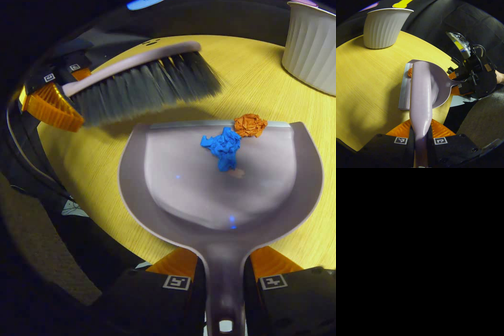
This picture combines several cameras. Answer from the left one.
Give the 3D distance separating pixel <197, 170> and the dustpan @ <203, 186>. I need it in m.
around 0.023 meters
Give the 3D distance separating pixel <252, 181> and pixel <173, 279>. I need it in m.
around 0.137 meters
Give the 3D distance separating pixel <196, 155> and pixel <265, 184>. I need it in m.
around 0.089 meters
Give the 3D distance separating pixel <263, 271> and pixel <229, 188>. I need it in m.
around 0.105 meters
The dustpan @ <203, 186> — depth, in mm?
around 166 millimeters
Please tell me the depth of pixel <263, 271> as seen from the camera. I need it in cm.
around 6.4 centimeters
